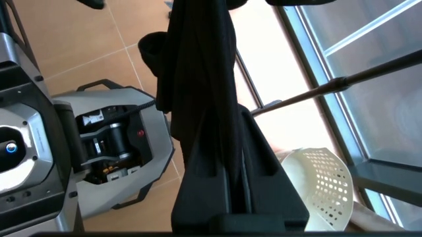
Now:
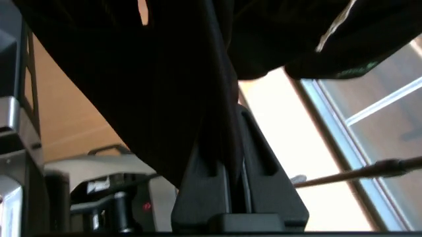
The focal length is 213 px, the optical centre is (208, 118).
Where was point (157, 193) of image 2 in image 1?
[148, 121]
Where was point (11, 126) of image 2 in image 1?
[12, 60]
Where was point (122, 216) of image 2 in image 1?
[119, 143]
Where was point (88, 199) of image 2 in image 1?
[87, 130]
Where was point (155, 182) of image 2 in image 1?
[145, 112]
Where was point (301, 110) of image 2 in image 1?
[283, 40]
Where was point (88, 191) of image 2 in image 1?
[85, 124]
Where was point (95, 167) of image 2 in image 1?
[88, 103]
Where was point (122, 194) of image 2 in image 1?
[117, 124]
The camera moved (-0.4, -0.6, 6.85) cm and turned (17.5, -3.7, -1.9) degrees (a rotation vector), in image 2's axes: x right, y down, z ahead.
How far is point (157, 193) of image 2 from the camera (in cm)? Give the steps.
Match in image 1: (148, 121)
Lens distortion: small
Without the rotation = (148, 121) rotated by (-17.5, 3.7, 1.9) degrees = (159, 186)
Shift in y = 186 - 193 = -7 px, too small to triangulate
Depth ~ 90.5 cm
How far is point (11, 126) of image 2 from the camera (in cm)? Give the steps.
Match in image 1: (12, 60)
Lens distortion: small
Without the rotation = (12, 60) rotated by (-17.5, 3.7, 1.9) degrees = (43, 122)
Shift in x = 43 - 11 = 32 px
Pixels from centre = 43 - 208 = -165 px
Depth = (focal length * move right - pixels from centre * move ahead) / shift = (213 * (-0.4) - (-165) * 6.85) / 32 = (-85.2 - (-1130.25)) / 32 = 1045.05 / 32 = 32.7 cm
